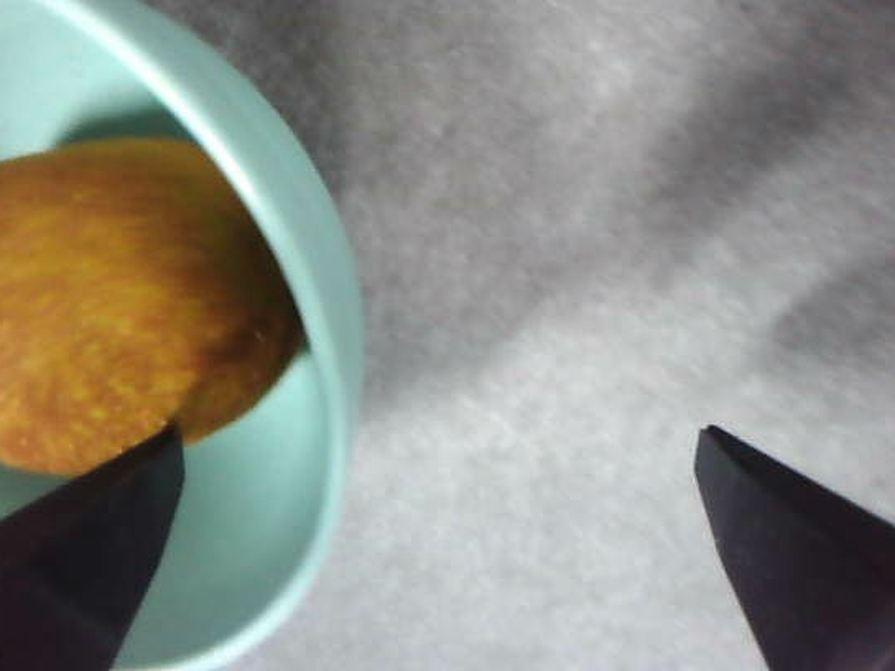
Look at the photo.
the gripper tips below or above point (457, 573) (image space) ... above
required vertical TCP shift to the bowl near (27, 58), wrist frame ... up 6.0 centimeters
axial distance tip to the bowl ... 3.9 centimeters
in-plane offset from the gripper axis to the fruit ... left 5.2 centimeters; up 2.8 centimeters
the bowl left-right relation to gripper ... left
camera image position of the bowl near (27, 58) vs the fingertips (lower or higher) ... higher
